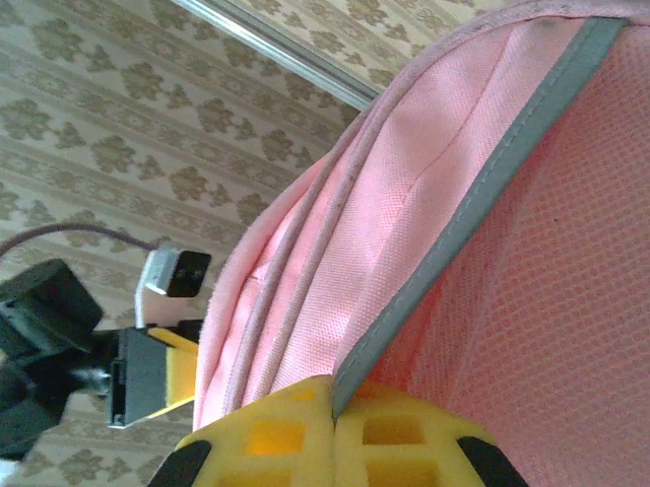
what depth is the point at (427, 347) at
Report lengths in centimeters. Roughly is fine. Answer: 9 cm, roughly.
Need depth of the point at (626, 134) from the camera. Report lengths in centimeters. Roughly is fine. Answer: 10 cm, roughly.
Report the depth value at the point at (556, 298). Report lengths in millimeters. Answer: Close to 99 mm.
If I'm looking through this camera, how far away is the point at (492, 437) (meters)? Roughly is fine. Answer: It's roughly 0.06 m from the lens.
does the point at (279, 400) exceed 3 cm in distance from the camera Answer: yes
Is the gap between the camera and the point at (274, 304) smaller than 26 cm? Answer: yes
